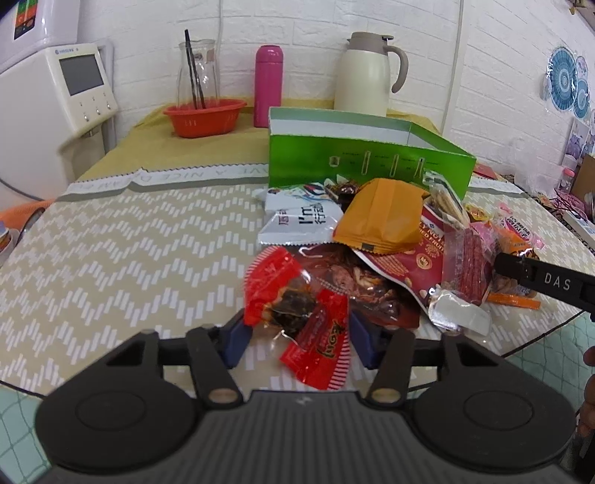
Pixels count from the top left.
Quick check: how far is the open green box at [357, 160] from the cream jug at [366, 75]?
0.378 m.
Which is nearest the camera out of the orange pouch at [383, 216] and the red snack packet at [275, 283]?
The red snack packet.
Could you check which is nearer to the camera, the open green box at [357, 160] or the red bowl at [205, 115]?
The open green box.
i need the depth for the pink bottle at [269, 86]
0.542 m.
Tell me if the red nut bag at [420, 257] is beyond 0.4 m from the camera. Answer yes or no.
No.
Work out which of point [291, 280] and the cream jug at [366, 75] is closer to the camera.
Point [291, 280].
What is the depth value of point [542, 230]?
0.328 m.
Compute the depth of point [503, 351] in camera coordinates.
0.162 m.
